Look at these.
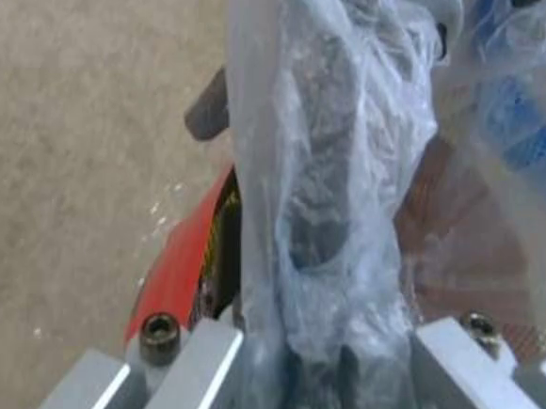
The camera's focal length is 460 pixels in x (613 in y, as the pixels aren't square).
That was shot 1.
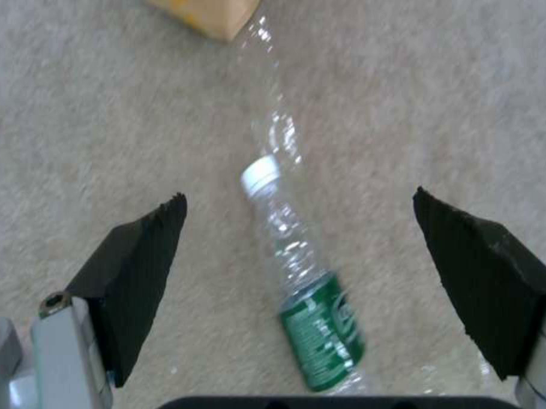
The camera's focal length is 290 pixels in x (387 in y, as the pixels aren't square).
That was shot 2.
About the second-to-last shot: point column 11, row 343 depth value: 389 millimeters.
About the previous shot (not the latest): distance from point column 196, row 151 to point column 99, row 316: 192 millimeters.
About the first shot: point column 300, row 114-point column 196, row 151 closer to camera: Point column 300, row 114.
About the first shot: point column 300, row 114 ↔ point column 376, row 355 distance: 39 millimeters.
